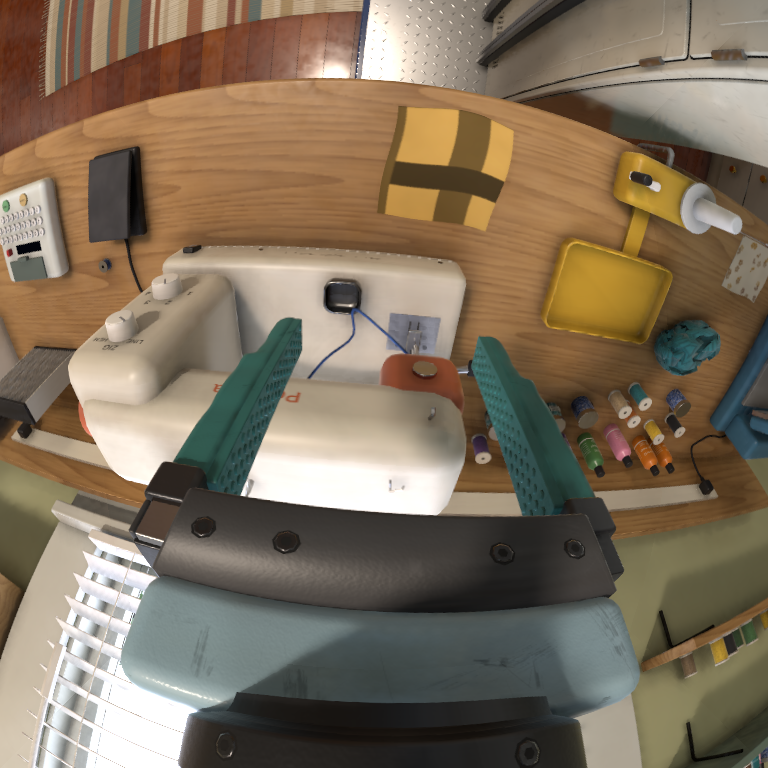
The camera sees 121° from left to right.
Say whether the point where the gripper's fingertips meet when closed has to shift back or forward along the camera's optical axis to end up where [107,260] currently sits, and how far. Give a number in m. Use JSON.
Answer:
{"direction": "forward", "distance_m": 0.262}

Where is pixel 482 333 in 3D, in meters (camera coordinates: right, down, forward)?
(0.142, -0.073, 0.509)

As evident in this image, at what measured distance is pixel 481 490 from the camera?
603mm

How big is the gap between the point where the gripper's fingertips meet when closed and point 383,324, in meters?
0.265

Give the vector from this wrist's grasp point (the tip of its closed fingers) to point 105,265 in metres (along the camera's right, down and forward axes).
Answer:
(-0.432, -0.164, 0.259)

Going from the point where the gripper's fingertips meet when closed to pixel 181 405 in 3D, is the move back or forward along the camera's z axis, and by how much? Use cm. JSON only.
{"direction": "forward", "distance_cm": 8.6}

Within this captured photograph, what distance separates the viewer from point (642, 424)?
2.029 ft

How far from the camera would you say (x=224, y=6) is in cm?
61.4

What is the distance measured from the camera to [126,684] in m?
0.275

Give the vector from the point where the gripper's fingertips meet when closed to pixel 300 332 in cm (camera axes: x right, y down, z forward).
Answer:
(-4.0, -0.4, -0.6)

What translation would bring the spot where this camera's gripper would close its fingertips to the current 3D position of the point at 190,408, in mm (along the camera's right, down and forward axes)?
(-151, 38, 85)

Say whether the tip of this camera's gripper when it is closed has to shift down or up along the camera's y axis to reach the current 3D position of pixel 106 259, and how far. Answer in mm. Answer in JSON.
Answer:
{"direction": "up", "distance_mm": 175}

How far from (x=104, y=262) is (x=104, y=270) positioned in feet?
0.046

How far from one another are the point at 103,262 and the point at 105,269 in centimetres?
1.2

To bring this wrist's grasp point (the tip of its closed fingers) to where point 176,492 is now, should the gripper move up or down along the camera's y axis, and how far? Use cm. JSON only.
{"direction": "down", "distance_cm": 4.3}

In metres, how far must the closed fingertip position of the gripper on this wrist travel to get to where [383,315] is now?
0.260

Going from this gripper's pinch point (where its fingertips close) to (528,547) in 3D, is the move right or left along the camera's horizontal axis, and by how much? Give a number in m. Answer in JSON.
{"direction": "right", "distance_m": 0.024}

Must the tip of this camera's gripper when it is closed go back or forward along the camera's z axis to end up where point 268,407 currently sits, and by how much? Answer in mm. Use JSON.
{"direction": "back", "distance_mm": 48}

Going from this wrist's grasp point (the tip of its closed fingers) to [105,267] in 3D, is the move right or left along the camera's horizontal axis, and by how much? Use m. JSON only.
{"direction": "left", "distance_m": 0.434}

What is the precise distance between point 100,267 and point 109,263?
0.056 feet
